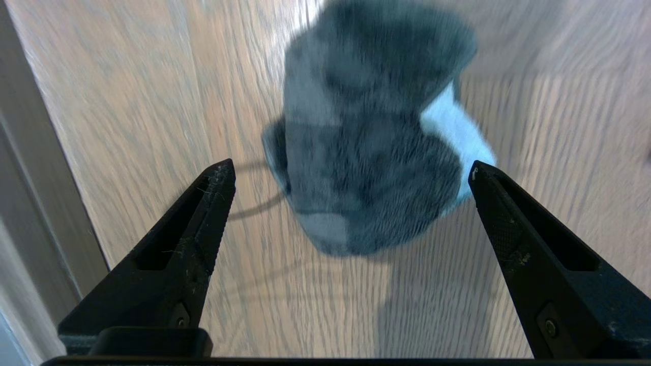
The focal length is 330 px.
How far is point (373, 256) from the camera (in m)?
0.261
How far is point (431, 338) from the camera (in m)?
0.291
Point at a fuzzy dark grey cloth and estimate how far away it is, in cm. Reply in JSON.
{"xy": [362, 150], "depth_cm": 17.9}
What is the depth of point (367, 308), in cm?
28.4
